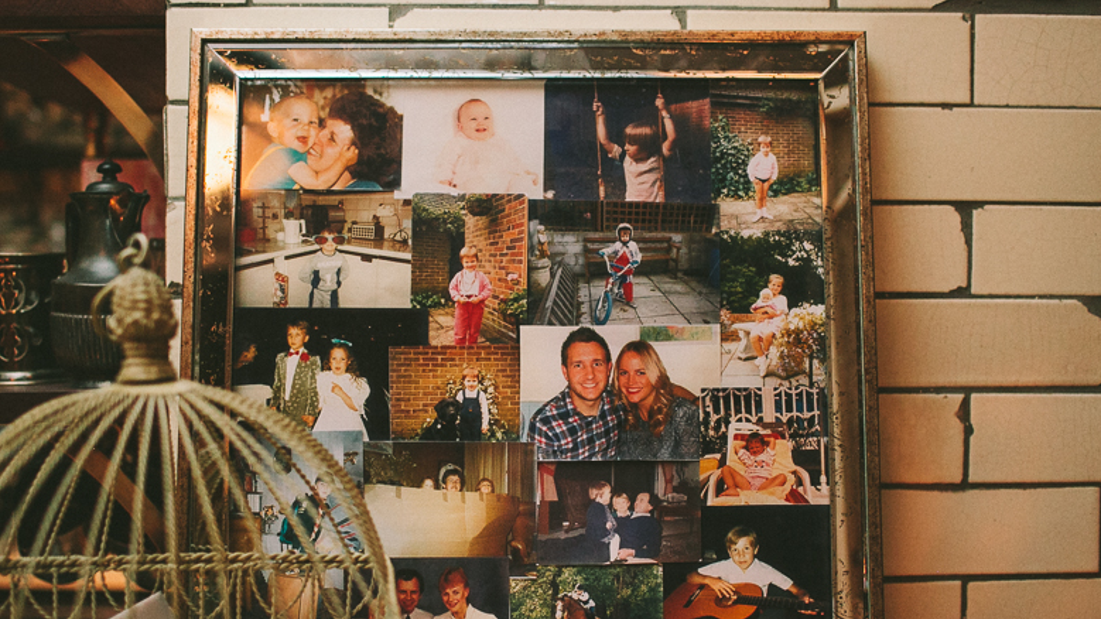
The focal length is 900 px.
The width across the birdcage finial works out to 5.1 cm.
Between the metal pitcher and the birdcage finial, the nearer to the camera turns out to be the birdcage finial.
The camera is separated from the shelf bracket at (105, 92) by 83.2 cm.
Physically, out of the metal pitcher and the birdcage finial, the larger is the metal pitcher.
